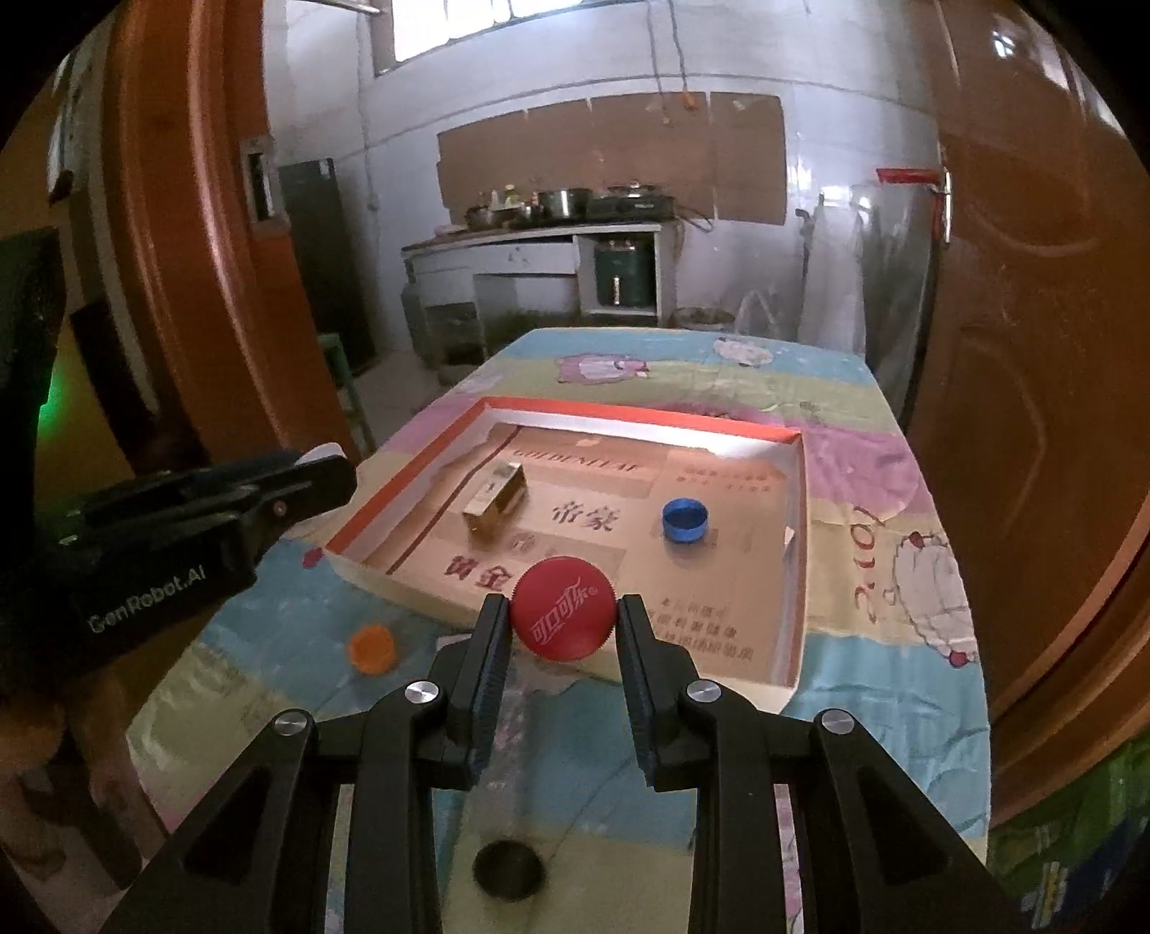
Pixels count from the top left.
Moving the pastel cartoon cloth at pixel column 913, row 575 over to the blue cap at pixel column 685, row 519 requires a horizontal shift in the frame to the left.
The small gold box at pixel column 494, row 500, compared to the pastel cartoon cloth at pixel column 913, row 575, appears on the left side in the image.
To place the red bottle cap at pixel column 563, row 608 at the pastel cartoon cloth at pixel column 913, row 575, the robot would have to move it horizontally to the right in the image.
Left/right direction to push the dark cap at pixel column 507, row 870 to the blue cap at pixel column 685, row 519: right.
Vertical direction in the photo, the dark cap at pixel column 507, row 870 to the red bottle cap at pixel column 563, row 608: up.
In this shot, the vertical image direction of the dark cap at pixel column 507, row 870 with respect to the pastel cartoon cloth at pixel column 913, row 575 is down.
depth from camera, the dark cap at pixel column 507, row 870 vs the pastel cartoon cloth at pixel column 913, row 575: closer
